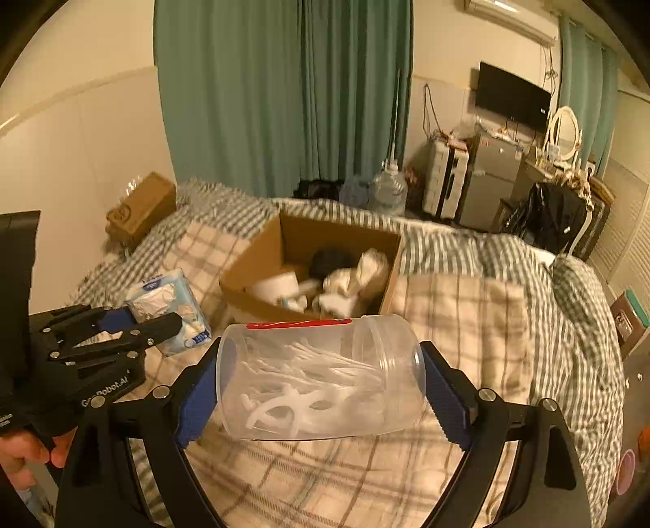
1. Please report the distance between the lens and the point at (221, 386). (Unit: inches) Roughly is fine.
Depth: 3 inches.
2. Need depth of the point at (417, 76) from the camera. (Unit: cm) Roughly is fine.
It's roughly 147 centimetres from the lens.
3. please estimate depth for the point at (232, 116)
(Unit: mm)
Depth: 1101 millimetres.
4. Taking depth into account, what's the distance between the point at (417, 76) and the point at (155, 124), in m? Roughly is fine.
1.93 metres or so.
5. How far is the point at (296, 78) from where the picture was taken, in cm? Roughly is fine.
I'd say 158 centimetres.
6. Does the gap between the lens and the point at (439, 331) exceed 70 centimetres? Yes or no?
No.
